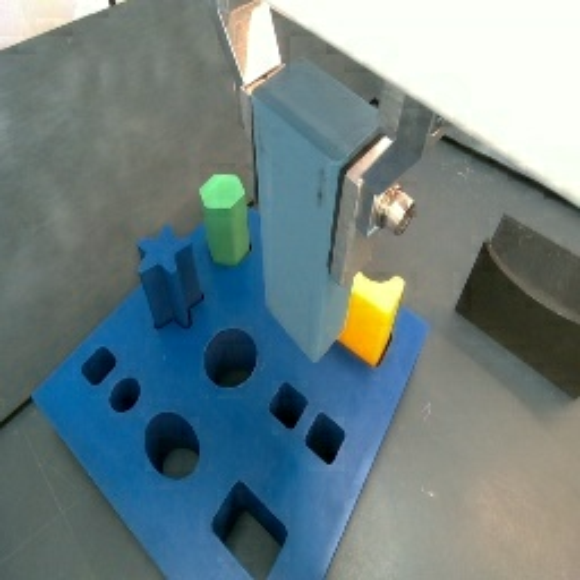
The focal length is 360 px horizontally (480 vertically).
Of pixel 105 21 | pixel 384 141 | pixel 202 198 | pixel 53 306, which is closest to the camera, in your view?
pixel 384 141

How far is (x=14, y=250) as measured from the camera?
313mm

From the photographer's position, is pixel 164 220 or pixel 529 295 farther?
pixel 164 220

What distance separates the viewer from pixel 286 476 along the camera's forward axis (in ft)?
0.79

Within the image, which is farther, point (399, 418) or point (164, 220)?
point (164, 220)

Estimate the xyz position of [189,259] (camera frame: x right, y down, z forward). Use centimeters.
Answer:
(-7.6, -2.0, 28.6)

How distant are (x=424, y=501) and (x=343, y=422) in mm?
89

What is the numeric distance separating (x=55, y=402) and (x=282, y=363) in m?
0.17

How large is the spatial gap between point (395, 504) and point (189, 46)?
41.6 centimetres

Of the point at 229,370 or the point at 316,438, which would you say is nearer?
the point at 316,438

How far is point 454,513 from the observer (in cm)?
27.5

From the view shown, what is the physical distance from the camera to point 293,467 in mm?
243

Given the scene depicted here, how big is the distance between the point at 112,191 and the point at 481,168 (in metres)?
0.48

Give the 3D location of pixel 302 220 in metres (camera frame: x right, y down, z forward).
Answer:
(0.008, -0.021, 0.139)

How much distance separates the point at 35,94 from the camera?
0.32 m

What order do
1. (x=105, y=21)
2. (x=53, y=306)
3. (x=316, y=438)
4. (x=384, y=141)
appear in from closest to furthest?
(x=384, y=141) < (x=316, y=438) < (x=53, y=306) < (x=105, y=21)

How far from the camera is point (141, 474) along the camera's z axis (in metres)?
0.24

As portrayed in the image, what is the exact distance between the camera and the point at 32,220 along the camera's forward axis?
1.053ft

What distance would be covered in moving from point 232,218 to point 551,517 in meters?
0.31

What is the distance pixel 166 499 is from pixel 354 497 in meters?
0.12

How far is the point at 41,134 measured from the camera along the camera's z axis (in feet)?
1.07

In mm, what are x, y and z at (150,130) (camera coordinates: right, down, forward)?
(-144, -133, 384)

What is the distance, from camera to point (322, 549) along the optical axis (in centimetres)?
21.7
